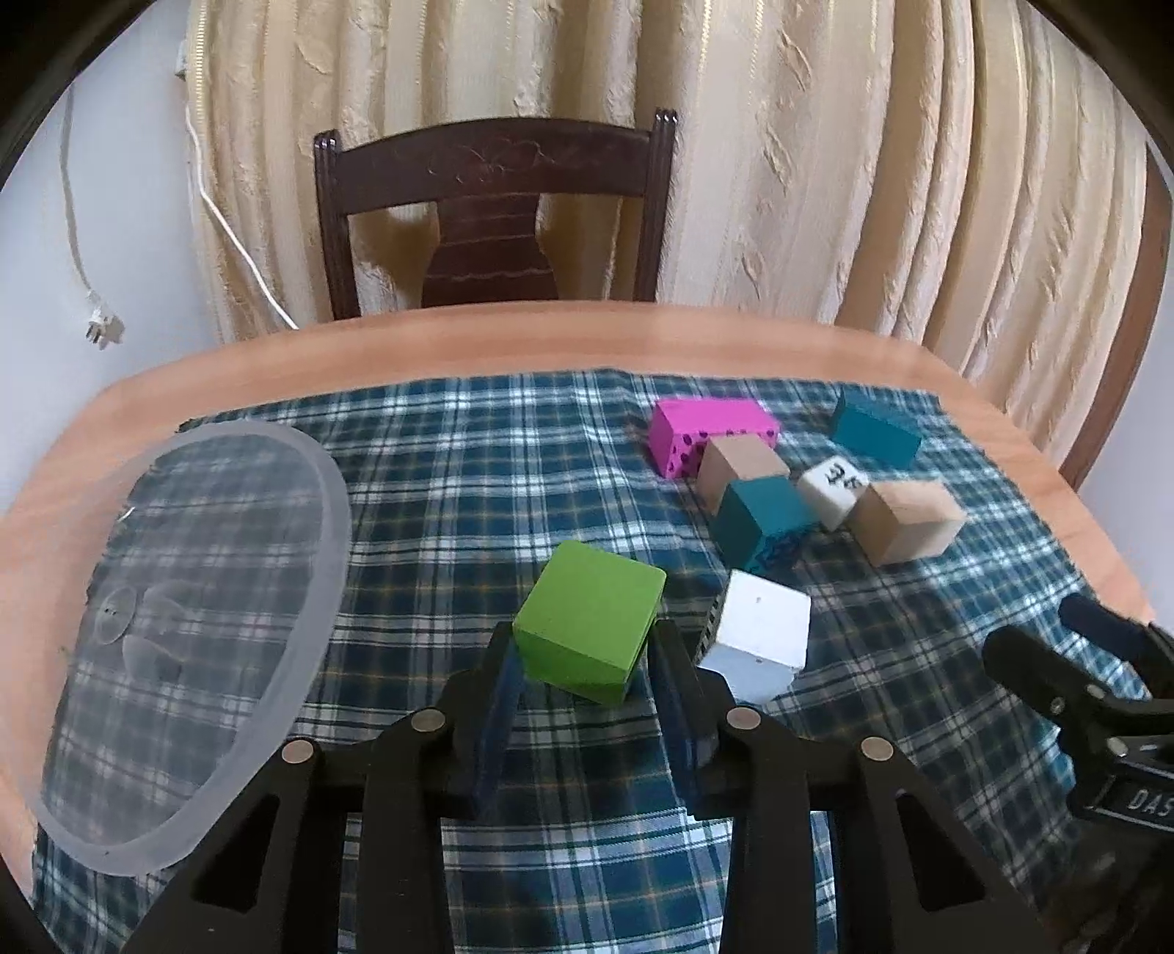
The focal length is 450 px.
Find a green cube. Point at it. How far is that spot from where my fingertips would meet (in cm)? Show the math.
Where the fingertips would meet: at (588, 634), depth ≈ 13.1 cm
Green cube: at (580, 627), depth ≈ 10.6 cm
Ahead = object depth - fingertip depth = 10.6 - 13.1 = -2.5 cm
Right of the fingertips ≈ -0.2 cm
Down from the fingertips ≈ -0.8 cm
Total distance = √(ahead² + right² + down²) = √((-2.5)² + (-0.2)² + (-0.8)²) = 2.6 cm
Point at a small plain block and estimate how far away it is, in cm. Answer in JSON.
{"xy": [899, 521], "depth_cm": 16.8}
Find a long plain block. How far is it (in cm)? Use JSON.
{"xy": [731, 459], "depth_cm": 18.6}
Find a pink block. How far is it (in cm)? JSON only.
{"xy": [682, 425], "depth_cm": 20.4}
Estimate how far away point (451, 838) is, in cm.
9.9
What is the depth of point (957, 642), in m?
0.15
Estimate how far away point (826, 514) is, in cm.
19.5
